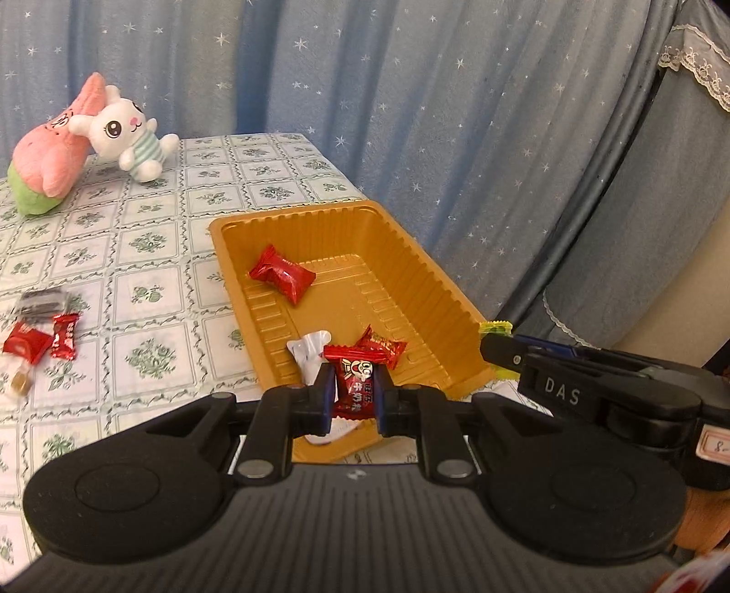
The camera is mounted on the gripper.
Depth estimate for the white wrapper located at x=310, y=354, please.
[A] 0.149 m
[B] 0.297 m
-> B
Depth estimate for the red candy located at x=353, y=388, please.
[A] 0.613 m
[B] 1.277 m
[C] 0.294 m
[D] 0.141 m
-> D
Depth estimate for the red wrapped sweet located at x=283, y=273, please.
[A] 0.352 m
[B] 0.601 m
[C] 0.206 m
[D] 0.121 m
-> A
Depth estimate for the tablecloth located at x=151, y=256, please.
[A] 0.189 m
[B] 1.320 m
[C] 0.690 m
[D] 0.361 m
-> D
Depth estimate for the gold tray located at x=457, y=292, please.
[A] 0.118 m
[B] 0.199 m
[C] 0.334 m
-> C
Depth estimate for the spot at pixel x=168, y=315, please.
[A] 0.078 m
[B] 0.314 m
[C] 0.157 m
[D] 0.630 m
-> B
